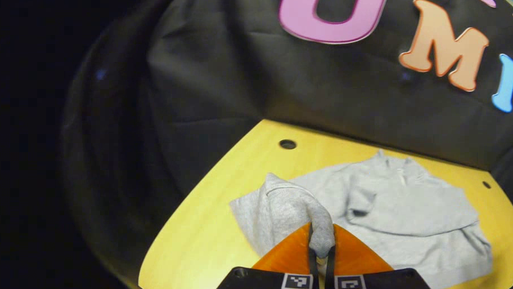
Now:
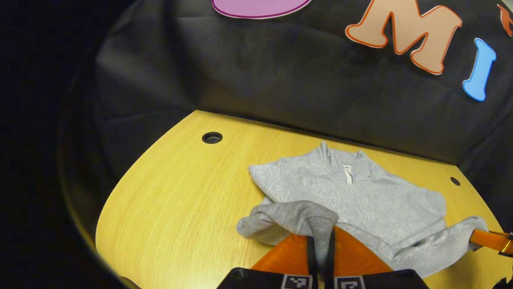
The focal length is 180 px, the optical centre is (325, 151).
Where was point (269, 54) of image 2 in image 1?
[337, 75]
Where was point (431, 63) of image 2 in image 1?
[465, 82]
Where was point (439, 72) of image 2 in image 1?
[472, 89]
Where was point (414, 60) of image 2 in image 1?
[452, 80]
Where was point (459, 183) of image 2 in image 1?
[490, 187]
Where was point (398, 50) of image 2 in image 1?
[439, 73]
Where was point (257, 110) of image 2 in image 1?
[324, 122]
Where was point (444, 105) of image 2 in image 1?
[476, 117]
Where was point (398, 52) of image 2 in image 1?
[439, 74]
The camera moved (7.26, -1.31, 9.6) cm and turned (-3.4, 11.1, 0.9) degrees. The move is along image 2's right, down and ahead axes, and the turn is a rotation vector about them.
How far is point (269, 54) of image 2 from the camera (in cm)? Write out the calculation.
Match in image 1: (337, 75)
Lens distortion: too large to triangulate
Depth ≈ 35.7 cm
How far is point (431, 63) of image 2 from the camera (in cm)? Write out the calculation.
Match in image 1: (465, 82)
Lens distortion: too large to triangulate
Depth ≈ 37.5 cm
